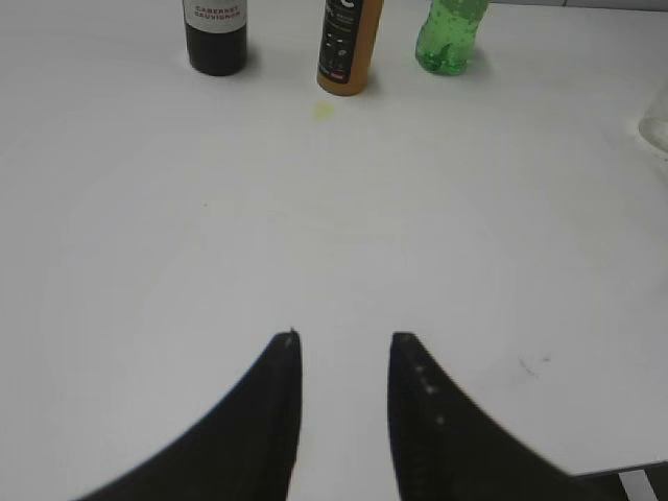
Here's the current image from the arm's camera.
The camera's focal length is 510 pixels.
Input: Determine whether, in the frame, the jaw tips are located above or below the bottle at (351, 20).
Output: below
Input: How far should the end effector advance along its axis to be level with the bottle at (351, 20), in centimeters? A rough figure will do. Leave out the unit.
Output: 39
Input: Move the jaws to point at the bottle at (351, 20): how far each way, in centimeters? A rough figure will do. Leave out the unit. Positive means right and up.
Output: (1, 9)
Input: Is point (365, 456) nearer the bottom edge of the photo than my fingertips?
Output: yes
